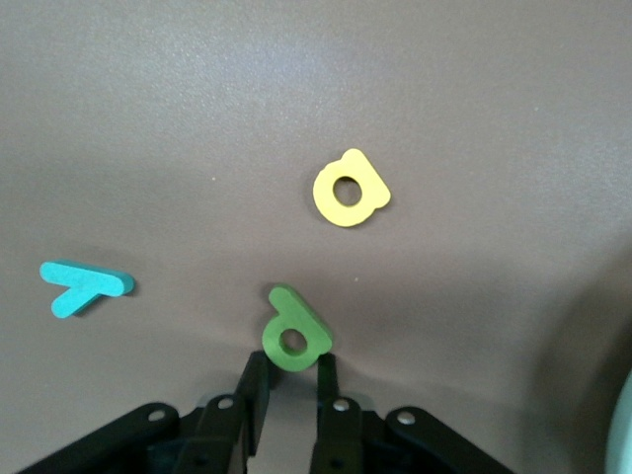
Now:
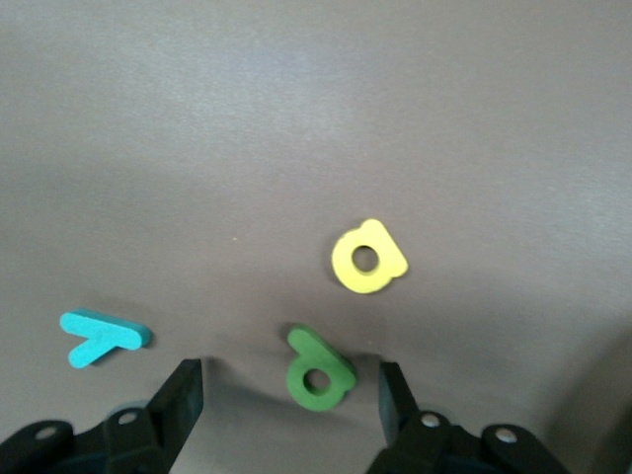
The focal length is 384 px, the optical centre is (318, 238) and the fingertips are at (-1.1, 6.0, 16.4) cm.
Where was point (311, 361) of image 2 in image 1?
[288, 321]
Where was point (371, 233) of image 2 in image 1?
[352, 163]
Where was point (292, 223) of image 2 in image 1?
[272, 159]
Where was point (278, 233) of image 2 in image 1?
[258, 170]
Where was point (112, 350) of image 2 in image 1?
[95, 297]
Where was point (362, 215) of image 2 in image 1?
[345, 147]
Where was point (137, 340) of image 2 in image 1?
[120, 286]
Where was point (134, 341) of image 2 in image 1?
[117, 287]
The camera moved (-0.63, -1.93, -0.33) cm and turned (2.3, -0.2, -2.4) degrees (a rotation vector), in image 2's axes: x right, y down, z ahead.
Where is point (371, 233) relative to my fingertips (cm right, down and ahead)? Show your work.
Match in image 1: (352, 163)
Lens distortion: small
Corrected for the turn = (352, 163) rotated by (-2.3, 0.2, 2.4) degrees = (356, 180)
Shift in y = 180 - 233 = -53 px
Pixels from centre = 180 - 238 = -58 px
Depth = (focal length · move down - pixels from centre · move ahead) / shift = (384 · (-1.93) - (-58) · (-0.33)) / (-53) = (-741.12 - 19.14) / (-53) = -760.26 / (-53) = 14.3 cm
Right of the camera = (x - centre x) · depth / focal length = (371 - 318) · 14.3 / 384 = 2.0 cm
Down from the camera = (y - centre y) · depth / focal length = (233 - 238) · 14.3 / 384 = -0.2 cm
Offset = (right, down, depth) - fingertips = (2.0, -0.2, 14.3) - (-1.1, 6.0, 16.4) = (3.1, -6.2, -2.1) cm
Between the fingers? no
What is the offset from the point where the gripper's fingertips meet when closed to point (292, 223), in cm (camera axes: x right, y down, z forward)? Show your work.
Match in image 1: (272, 159)
Lens distortion: small
Corrected for the turn = (272, 159) rotated by (-2.3, 0.2, 2.4) degrees = (277, 173)
Shift in y = 173 - 223 = -50 px
Pixels from centre = 173 - 238 = -65 px
Depth = (focal length · move down - pixels from centre · move ahead) / shift = (384 · (-1.93) - (-65) · (-0.33)) / (-50) = (-741.12 - 21.45) / (-50) = -762.57 / (-50) = 15.3 cm
Right of the camera = (x - centre x) · depth / focal length = (292 - 318) · 15.3 / 384 = -1.0 cm
Down from the camera = (y - centre y) · depth / focal length = (223 - 238) · 15.3 / 384 = -0.6 cm
Offset = (right, down, depth) - fingertips = (-1.0, -0.6, 15.3) - (-1.1, 6.0, 16.4) = (0.1, -6.6, -1.1) cm
Between the fingers? no
